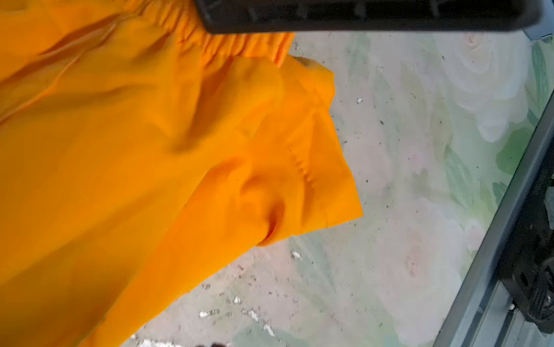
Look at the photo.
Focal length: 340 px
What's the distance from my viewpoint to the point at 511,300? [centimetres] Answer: ~33.4 cm
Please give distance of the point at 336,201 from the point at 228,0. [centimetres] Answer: ~10.9 cm
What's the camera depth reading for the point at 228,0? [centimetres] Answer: ~11.7 cm
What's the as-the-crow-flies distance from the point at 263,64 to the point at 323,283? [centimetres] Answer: ~13.3 cm
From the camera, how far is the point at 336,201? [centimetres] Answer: ~18.7 cm
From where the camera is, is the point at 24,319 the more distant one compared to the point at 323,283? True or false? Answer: False
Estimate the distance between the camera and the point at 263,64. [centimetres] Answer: ~14.7 cm
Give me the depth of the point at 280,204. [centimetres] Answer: ~17.2 cm
